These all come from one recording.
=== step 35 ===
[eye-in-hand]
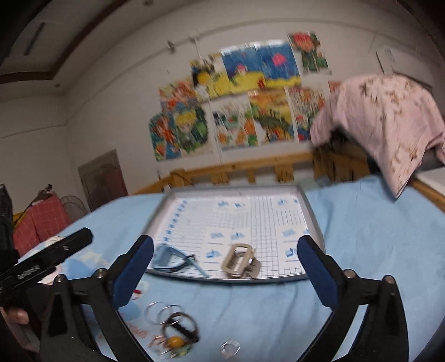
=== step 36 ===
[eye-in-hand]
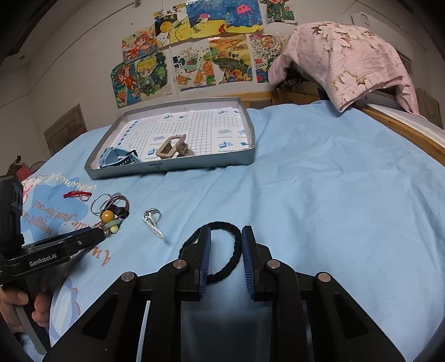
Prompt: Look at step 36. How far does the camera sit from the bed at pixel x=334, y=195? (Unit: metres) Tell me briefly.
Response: Depth: 0.128 meters.

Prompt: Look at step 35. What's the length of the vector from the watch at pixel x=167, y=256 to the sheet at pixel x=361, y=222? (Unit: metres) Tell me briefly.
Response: roughly 0.386 meters

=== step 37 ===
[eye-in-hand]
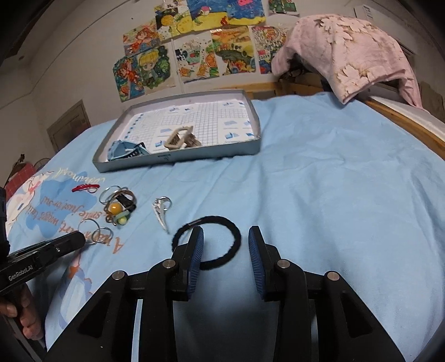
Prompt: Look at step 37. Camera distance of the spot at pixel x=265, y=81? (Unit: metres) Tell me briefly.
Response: Depth: 1.000 meters.

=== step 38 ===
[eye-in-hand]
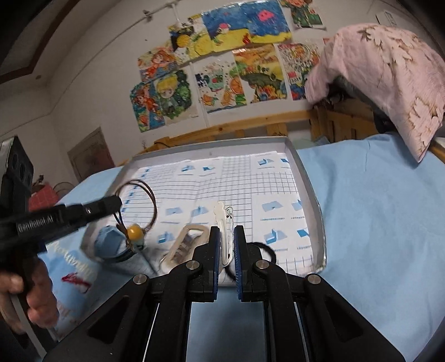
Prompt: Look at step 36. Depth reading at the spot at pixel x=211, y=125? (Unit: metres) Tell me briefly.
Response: 0.371 meters, roughly.

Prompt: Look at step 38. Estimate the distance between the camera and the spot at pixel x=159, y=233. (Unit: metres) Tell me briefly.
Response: 0.229 meters, roughly.

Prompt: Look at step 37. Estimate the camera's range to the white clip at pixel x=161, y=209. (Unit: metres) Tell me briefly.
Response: The white clip at pixel x=161, y=209 sits about 0.190 meters away.

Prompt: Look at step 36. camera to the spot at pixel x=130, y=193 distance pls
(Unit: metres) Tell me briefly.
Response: Approximately 0.240 meters.

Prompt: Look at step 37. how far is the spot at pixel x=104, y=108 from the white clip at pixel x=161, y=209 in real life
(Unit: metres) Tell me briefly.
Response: ~1.546 meters

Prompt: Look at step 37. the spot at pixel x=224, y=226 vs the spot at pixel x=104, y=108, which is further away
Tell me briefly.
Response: the spot at pixel x=104, y=108

